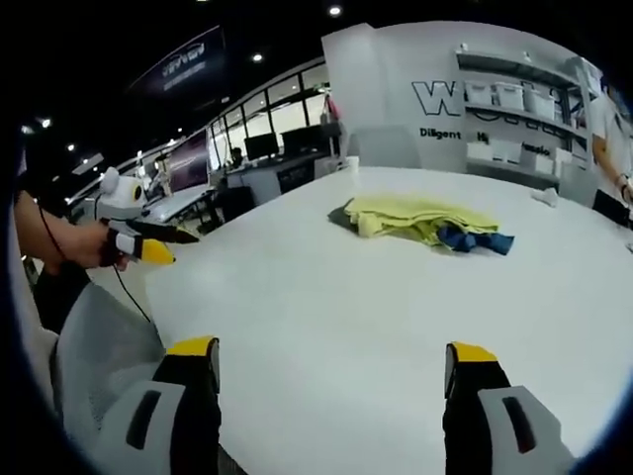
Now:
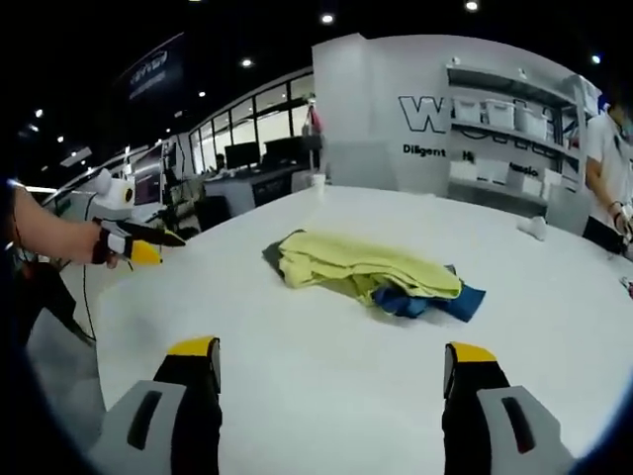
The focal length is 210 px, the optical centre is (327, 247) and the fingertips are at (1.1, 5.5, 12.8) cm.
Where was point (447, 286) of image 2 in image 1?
[489, 224]
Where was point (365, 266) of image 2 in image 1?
[426, 215]
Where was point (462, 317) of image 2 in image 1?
[501, 251]
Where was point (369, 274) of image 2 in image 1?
[431, 220]
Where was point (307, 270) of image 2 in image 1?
[378, 223]
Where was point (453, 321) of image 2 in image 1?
[495, 254]
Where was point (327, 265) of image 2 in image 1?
[392, 219]
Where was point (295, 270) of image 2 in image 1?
[369, 223]
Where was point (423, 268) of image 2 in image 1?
[469, 214]
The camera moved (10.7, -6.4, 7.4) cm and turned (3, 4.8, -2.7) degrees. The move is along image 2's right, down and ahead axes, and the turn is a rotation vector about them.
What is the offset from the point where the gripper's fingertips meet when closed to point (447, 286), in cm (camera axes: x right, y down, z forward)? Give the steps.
Same point in image 1: (489, 224)
Lens distortion: too large to triangulate
Estimated depth ≈ 24.3 cm
Right of the camera ≈ 16.0 cm
Down from the camera ≈ 5.1 cm
From the fingertips = (right, down, depth) − fingertips = (16.0, 5.1, 24.3) − (1.1, 5.5, 12.8) = (14.9, -0.4, 11.5) cm
Between the fingers? no
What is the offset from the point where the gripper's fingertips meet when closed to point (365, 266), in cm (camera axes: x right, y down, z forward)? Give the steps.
Same point in image 1: (426, 215)
Lens distortion: too large to triangulate
Estimated depth ≈ 32.0 cm
Right of the camera = (x − centre x) × depth ÷ focal length = (365 − 327) × 32.0 ÷ 210 = 5.8 cm
Down from the camera = (y − centre y) × depth ÷ focal length = (266 − 247) × 32.0 ÷ 210 = 2.9 cm
From the fingertips = (right, down, depth) − fingertips = (5.8, 2.9, 32.0) − (1.1, 5.5, 12.8) = (4.7, -2.6, 19.2) cm
Between the fingers? no
